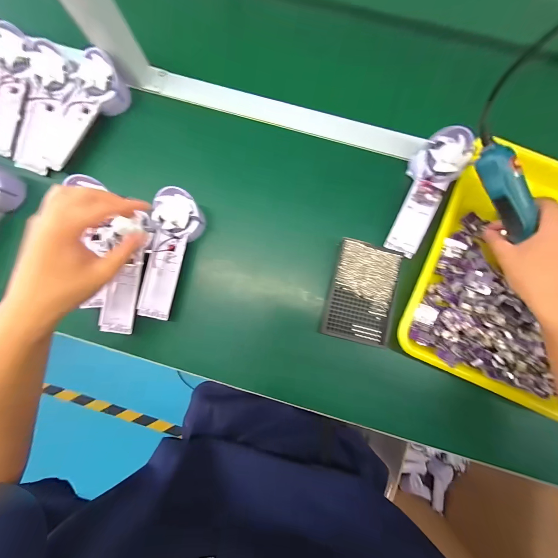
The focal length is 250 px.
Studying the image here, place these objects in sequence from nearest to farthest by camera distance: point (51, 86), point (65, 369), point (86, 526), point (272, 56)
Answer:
point (86, 526), point (51, 86), point (272, 56), point (65, 369)

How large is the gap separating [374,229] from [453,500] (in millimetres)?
1098

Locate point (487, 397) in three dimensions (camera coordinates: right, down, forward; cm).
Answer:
(35.6, 20.2, 42.1)

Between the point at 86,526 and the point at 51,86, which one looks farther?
the point at 51,86

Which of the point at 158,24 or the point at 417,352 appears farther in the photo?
the point at 158,24

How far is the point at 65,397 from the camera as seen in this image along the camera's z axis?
3.430ft

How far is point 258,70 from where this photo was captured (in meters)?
0.917

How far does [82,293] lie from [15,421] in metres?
0.150

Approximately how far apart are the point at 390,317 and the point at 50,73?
1.953 ft

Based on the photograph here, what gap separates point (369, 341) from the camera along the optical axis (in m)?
0.340

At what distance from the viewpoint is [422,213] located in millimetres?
350

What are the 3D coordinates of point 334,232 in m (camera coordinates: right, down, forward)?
(0.119, -0.100, 0.529)

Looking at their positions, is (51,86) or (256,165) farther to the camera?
(256,165)

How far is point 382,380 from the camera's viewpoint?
42.2 centimetres

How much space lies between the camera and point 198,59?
2.845 ft

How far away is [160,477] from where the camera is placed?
30.1 cm

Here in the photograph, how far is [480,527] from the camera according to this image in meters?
0.802

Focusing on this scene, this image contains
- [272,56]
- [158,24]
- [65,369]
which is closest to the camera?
[158,24]

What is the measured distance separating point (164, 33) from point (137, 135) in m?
0.656

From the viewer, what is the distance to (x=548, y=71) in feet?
1.651

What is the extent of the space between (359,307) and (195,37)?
1052 mm

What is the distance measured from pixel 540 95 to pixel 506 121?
2.67 inches

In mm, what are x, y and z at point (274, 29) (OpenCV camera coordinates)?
(-16, -853, 844)
